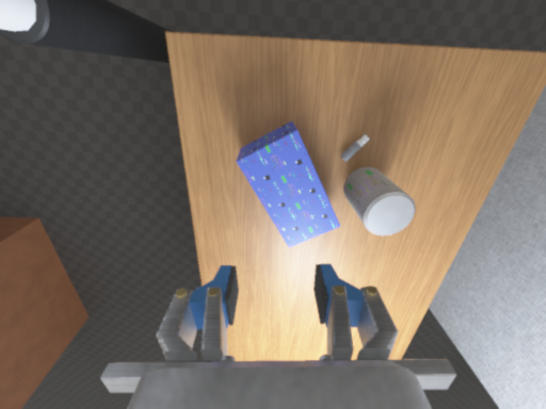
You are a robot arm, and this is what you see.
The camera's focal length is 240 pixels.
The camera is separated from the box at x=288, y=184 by 353 mm.
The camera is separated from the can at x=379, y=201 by 327 mm.
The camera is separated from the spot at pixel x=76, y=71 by 908 mm.
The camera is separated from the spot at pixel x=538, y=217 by 596 mm.
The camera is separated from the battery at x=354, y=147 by 388 mm.
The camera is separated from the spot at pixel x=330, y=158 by 409 mm.
